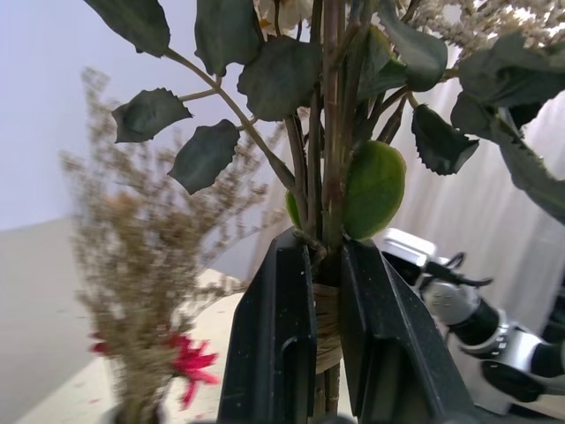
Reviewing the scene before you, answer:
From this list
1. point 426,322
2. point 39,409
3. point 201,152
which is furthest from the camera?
point 39,409

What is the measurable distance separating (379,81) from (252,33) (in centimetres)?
3.3

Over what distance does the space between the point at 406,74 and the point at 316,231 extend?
1.67 inches

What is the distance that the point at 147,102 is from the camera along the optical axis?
0.116 m

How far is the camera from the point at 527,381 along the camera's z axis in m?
0.382

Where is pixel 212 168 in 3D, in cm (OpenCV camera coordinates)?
(-2.2, -1.5, 11.0)

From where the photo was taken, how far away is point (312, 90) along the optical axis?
7.9cm

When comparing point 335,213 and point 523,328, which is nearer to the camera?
point 335,213

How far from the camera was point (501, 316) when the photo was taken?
407mm

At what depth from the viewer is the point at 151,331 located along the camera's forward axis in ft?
0.644

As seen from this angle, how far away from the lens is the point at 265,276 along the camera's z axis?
0.073m

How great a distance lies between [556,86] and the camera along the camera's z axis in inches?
3.15

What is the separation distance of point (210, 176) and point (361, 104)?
0.173 feet

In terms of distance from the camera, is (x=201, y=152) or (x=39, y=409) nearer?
(x=201, y=152)

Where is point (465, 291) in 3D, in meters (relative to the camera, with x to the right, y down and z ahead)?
(0.204, 0.085, 0.385)

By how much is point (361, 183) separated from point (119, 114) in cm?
8.8

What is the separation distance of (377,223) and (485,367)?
0.442 meters

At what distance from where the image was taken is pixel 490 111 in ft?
0.292

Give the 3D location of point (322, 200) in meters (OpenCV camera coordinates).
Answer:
(0.010, -0.004, 0.085)

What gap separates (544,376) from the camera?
37.0 centimetres

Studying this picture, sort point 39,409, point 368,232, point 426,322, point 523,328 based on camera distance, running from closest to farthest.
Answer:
point 426,322 < point 368,232 < point 39,409 < point 523,328

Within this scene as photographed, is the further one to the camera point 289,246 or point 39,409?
point 39,409
